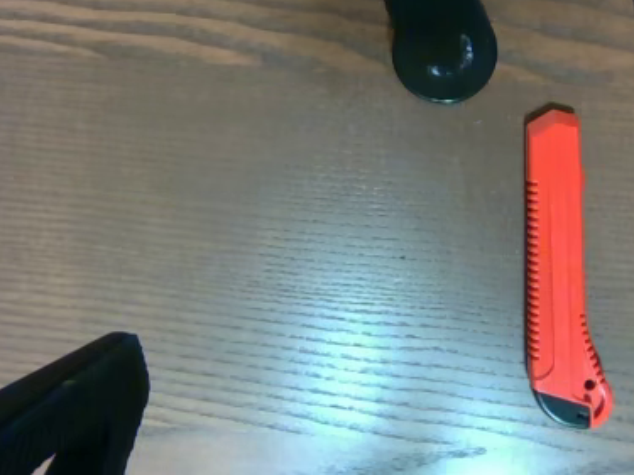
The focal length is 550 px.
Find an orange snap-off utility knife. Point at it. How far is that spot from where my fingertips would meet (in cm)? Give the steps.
Where the fingertips would meet: pixel (390, 365), depth ≈ 9.5 cm
Orange snap-off utility knife: pixel (570, 384), depth ≈ 25.3 cm
Forward = object depth - fingertip depth = 25.3 - 9.5 = 15.8 cm
Right of the fingertips ≈ 8.2 cm
Down from the fingertips ≈ 6.5 cm
Distance = sqrt(forward^2 + right^2 + down^2) = sqrt(15.8^2 + 8.2^2 + 6.5^2) = 19.0 cm
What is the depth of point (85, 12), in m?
0.262
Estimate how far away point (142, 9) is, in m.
0.261
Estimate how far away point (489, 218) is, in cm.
26.4
